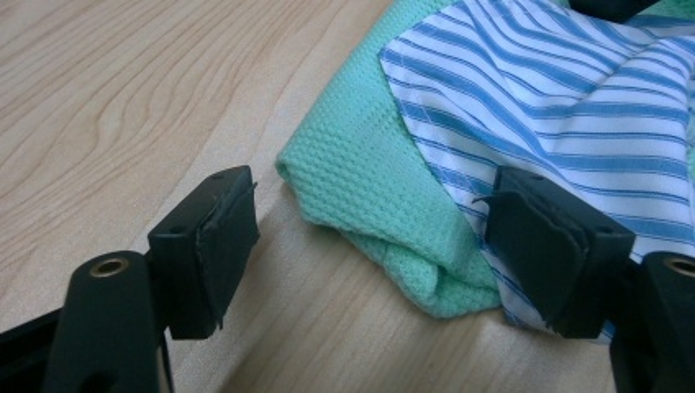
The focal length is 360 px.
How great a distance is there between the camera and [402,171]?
88mm

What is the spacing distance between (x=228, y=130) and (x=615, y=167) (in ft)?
0.376

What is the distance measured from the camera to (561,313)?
2.59 inches

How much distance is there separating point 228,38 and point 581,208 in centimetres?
13.4

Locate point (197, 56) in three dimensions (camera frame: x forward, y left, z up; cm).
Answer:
(13.5, 5.7, 5.4)

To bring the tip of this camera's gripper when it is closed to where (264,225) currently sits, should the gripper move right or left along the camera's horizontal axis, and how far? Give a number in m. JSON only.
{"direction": "left", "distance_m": 0.035}

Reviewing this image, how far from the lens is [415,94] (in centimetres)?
9.7

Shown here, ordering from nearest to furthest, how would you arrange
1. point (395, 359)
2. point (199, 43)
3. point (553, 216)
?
point (553, 216) → point (395, 359) → point (199, 43)

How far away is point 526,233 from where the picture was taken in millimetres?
73

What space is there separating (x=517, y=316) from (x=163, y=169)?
114mm

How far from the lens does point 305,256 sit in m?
0.103

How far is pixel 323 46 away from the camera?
0.141 metres

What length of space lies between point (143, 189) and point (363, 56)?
0.078 meters

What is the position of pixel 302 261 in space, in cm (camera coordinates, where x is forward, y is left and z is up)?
(10.2, 1.3, -1.8)

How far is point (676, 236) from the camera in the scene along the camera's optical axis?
8.2cm

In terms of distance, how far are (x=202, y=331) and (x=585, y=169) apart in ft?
0.330

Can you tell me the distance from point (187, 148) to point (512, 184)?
98 mm

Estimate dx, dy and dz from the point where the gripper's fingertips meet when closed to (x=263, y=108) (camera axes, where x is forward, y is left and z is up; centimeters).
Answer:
(1.4, 4.0, 3.3)

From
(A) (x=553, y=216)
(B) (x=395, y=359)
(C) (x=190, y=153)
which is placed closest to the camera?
(A) (x=553, y=216)

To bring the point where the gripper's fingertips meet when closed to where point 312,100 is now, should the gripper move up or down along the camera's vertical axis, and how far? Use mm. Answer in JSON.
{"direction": "up", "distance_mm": 37}

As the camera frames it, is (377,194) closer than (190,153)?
Yes

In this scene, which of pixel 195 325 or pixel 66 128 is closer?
pixel 195 325

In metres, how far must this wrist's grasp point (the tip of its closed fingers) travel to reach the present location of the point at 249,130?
0.051

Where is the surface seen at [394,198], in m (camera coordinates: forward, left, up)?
(0.084, -0.011, 0.000)

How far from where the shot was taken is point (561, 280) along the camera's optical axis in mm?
65

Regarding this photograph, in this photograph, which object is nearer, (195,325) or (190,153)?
(195,325)

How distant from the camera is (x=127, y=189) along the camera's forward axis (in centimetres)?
10.9
